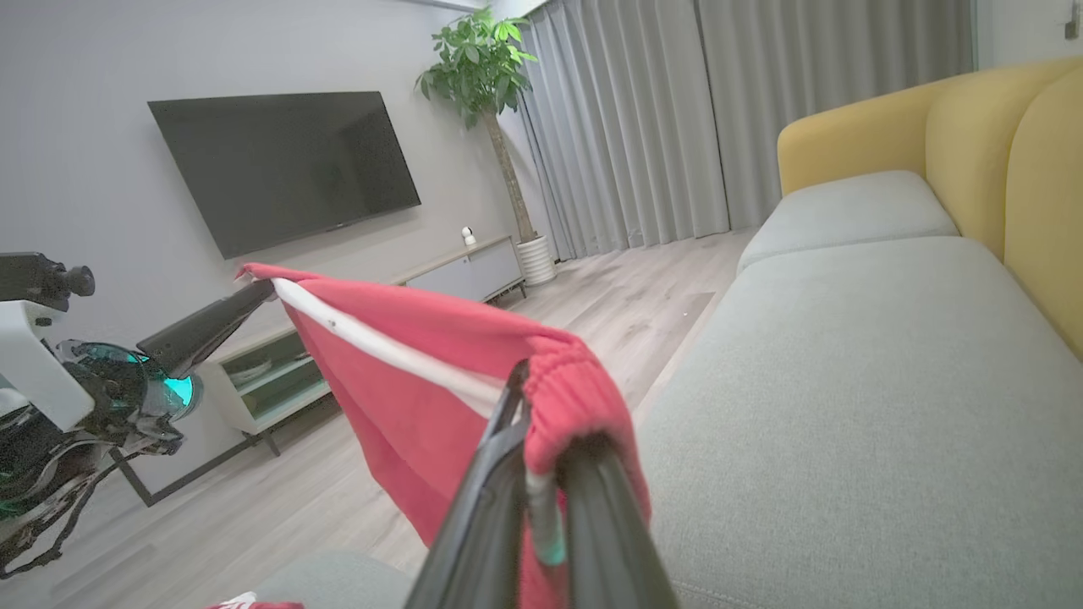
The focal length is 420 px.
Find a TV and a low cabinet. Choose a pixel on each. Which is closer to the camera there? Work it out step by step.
TV: at (279, 170), depth ≈ 213.5 cm
Low cabinet: at (457, 271), depth ≈ 268.9 cm
Compare the depths: 213.5 < 268.9
Answer: TV
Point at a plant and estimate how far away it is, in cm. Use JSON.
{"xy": [482, 68], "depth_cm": 295.3}
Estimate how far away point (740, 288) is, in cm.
105.7
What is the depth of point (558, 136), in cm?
370.3
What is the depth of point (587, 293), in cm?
284.7
